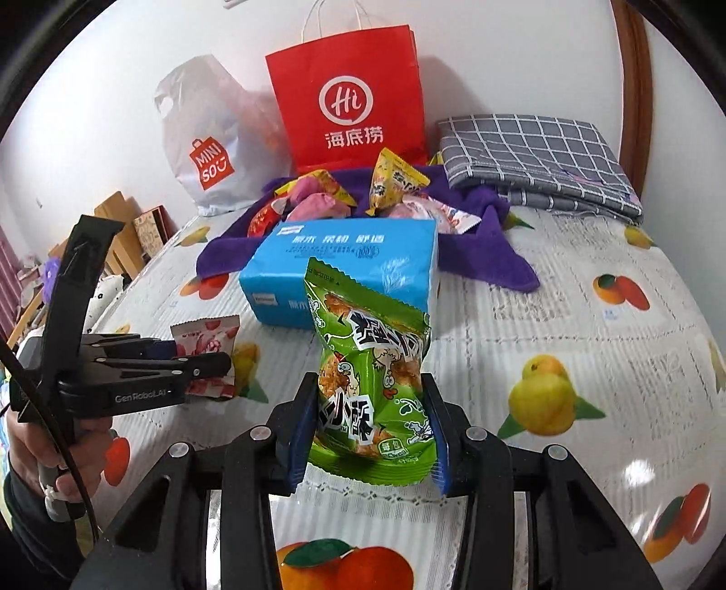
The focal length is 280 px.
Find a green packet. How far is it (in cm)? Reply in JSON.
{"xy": [374, 427], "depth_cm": 8.6}
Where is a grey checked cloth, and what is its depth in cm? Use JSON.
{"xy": [543, 162], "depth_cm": 32.5}
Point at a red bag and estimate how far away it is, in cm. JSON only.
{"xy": [349, 95], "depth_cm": 32.8}
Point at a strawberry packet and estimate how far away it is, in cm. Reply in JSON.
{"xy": [210, 335], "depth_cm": 21.3}
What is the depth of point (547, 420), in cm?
14.4
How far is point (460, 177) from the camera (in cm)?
31.5
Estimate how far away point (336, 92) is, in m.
0.327
